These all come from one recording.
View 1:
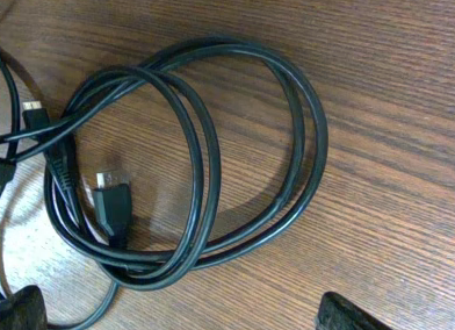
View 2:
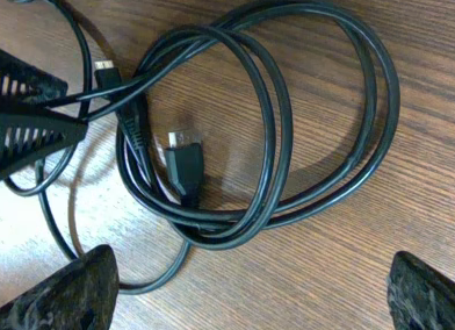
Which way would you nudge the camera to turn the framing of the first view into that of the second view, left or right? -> Left.
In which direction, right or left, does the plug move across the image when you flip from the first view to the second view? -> Right.
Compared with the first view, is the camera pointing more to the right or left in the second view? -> Left.
